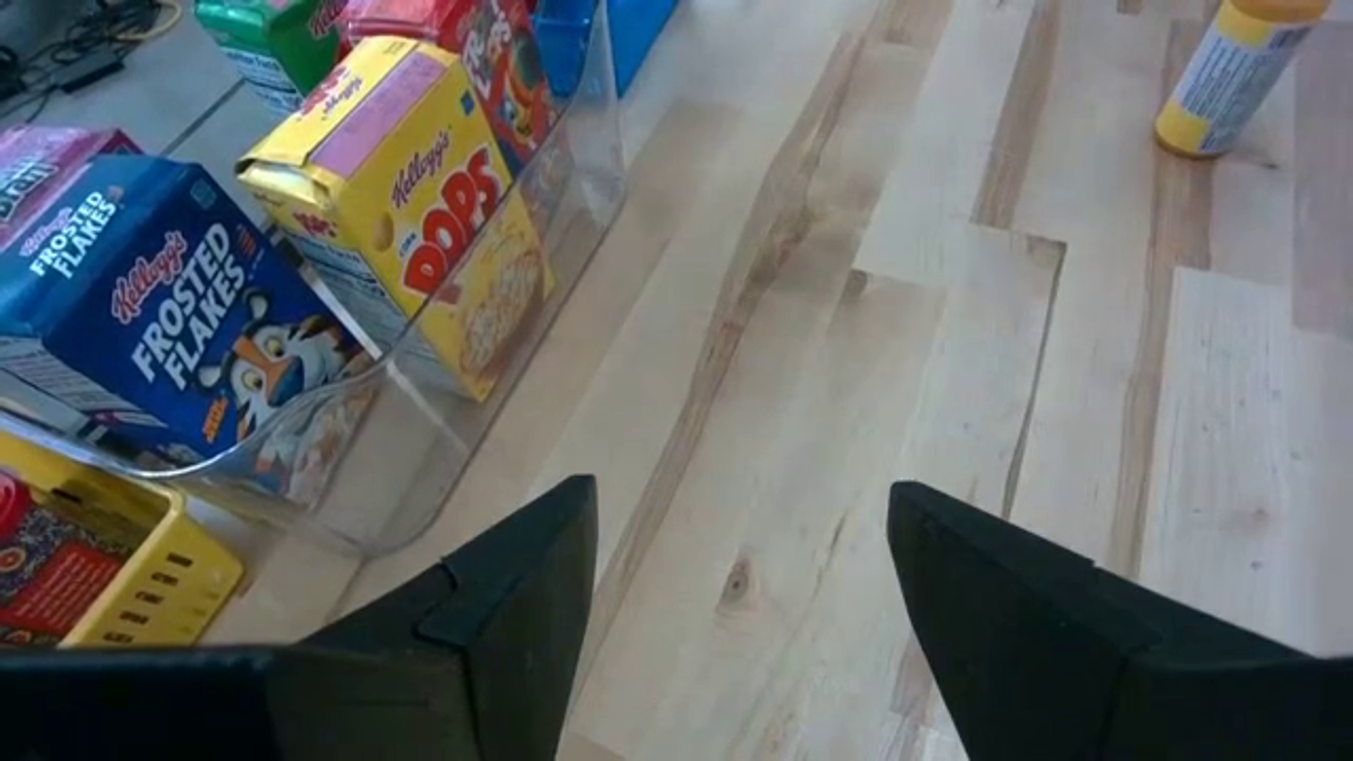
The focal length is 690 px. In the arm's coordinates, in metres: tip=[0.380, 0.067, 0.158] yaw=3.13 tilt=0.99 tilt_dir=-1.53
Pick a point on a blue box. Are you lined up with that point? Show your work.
Blue box: at (178, 347)
Going straight down, the gripper lands at: (754, 706)
Offset right in the picture ≈ -0.176 m
Offset up in the picture ≈ 0.089 m
Picture right, in the arm's axes = (cos(yaw), sin(yaw)) = (cos(3.13), sin(3.13)) = (-1.000, 0.012)
Picture up, in the arm's axes = (-sin(yaw), cos(yaw)) = (-0.012, -1.000)
Move = offset right * picture right + offset up * picture up = -0.176 * (-1.000, 0.012) + 0.089 * (-0.012, -1.000) = (0.175, -0.091) m
New position = tip + move = (0.380, 0.067) + (0.175, -0.091) = (0.555, -0.024) m
Length of the move = sqrt(0.175^2 + (-0.091)^2) = 0.197 m
Lined up (within 0.02 m)? 0.197 >= 0.02, so no
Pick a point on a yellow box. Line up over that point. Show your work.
Yellow box: at (434, 212)
Going straight down, the gripper lands at: (754, 706)
Offset right in the picture ≈ -0.102 m
Offset up in the picture ≈ 0.140 m
Picture right, in the arm's axes = (cos(yaw), sin(yaw)) = (cos(3.13), sin(3.13)) = (-1.000, 0.012)
Picture up, in the arm's axes = (-sin(yaw), cos(yaw)) = (-0.012, -1.000)
Move = offset right * picture right + offset up * picture up = -0.102 * (-1.000, 0.012) + 0.140 * (-0.012, -1.000) = (0.100, -0.141) m
New position = tip + move = (0.380, 0.067) + (0.100, -0.141) = (0.480, -0.074) m
Length of the move = sqrt(0.100^2 + (-0.141)^2) = 0.173 m
Lined up before the move (within 0.02 m)? 0.173 >= 0.02, so no
